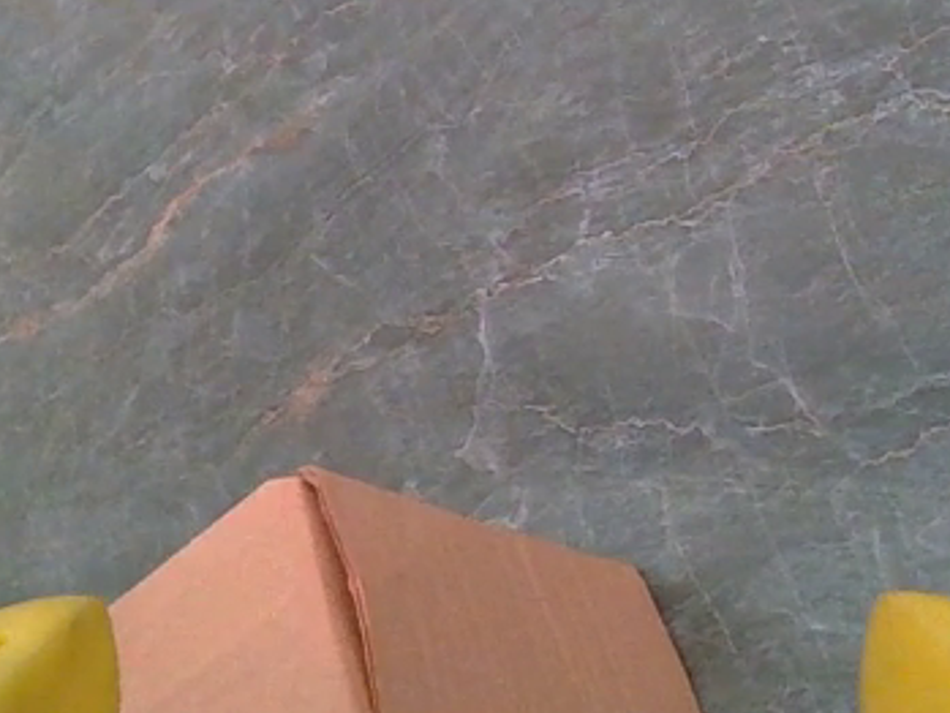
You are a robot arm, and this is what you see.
To aim the arm at the box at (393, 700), jog it 1 cm to the left and 4 cm down.
Projected onto the approach axis, the distance from the fingertips to the box comes to 3 cm.
